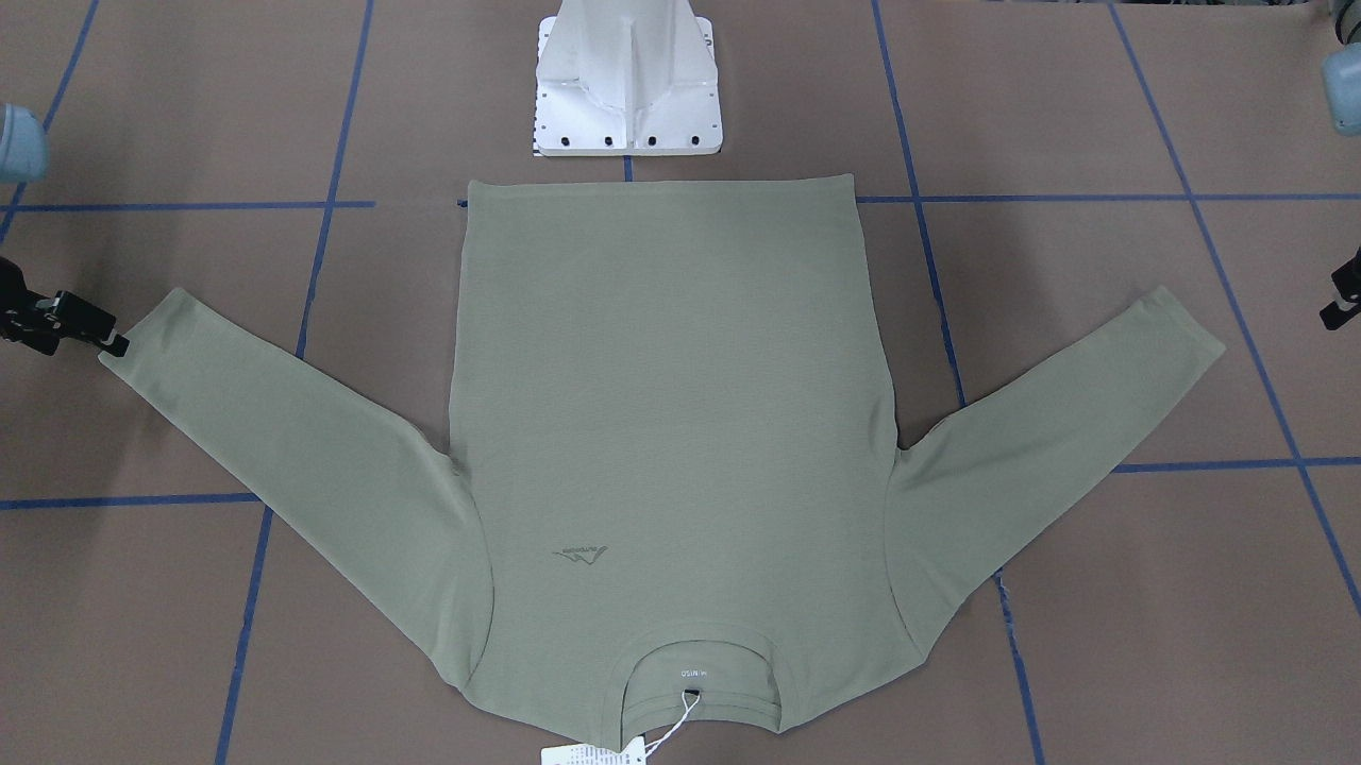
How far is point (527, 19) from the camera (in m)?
1.129
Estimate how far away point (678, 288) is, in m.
0.940
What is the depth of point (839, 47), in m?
1.138
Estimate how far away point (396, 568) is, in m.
0.782
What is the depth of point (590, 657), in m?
0.753
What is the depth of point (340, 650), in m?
0.749
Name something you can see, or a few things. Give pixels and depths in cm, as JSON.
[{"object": "olive green long-sleeve shirt", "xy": [673, 427], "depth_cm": 86.0}, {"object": "white paper price tag", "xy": [634, 752], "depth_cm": 71.6}]
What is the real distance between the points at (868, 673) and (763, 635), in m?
0.112
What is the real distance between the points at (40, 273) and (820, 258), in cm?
98.1
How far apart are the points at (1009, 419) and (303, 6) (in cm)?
118.0
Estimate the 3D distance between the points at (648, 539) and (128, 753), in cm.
53.5
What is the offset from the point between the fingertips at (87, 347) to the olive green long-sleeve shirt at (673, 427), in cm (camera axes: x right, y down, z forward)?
65.1, 9.1, 4.4
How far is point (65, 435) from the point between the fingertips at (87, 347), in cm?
10.3
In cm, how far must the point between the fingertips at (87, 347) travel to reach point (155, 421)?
10.4
